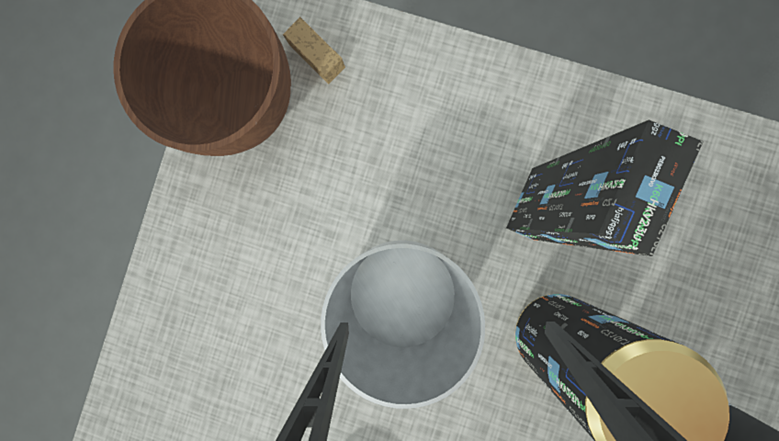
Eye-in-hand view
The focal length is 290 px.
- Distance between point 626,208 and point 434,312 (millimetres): 171
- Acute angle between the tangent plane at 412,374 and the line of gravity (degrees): 2
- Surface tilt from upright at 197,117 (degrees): 42
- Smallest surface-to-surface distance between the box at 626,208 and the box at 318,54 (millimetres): 195
